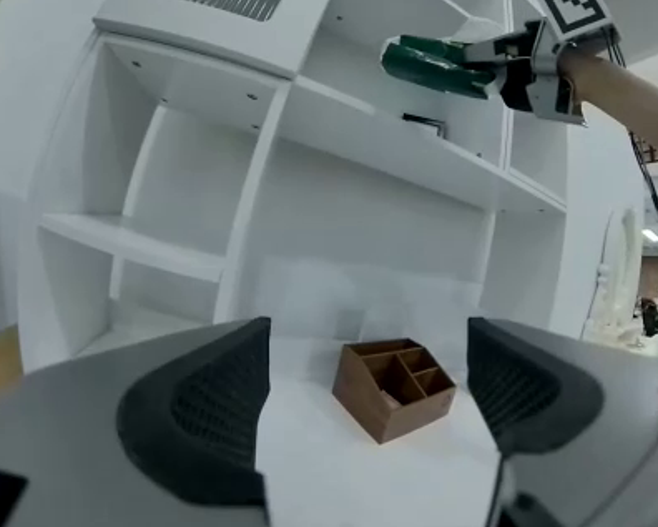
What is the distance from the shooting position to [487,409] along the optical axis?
7.4 cm

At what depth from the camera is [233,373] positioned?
7.6 centimetres

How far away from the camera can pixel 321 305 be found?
633mm

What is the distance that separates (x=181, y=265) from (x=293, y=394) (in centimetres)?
34.9

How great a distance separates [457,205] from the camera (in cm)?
67.1

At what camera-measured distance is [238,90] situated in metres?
0.283

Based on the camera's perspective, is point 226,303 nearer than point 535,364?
No

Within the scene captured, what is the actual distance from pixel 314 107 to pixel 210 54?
0.522 feet

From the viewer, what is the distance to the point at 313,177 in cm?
56.9

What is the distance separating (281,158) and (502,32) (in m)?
0.495

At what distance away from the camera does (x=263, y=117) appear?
0.359 m

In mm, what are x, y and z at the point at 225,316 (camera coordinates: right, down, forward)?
(-122, 65, 298)

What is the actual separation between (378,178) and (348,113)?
30.8cm

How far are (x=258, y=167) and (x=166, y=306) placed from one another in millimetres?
440

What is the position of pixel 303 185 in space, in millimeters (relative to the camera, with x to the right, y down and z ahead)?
(-63, -180, 568)

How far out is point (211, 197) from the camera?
52.1 cm

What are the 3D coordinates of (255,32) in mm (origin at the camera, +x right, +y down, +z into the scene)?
(-103, -273, 223)

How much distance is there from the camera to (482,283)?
2.418 feet

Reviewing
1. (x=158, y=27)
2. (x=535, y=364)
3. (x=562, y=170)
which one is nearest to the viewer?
(x=535, y=364)

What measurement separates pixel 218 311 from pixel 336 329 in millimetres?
403

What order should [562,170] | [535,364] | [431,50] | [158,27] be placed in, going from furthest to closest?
[562,170] > [431,50] > [158,27] > [535,364]

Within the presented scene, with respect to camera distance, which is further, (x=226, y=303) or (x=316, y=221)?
(x=316, y=221)
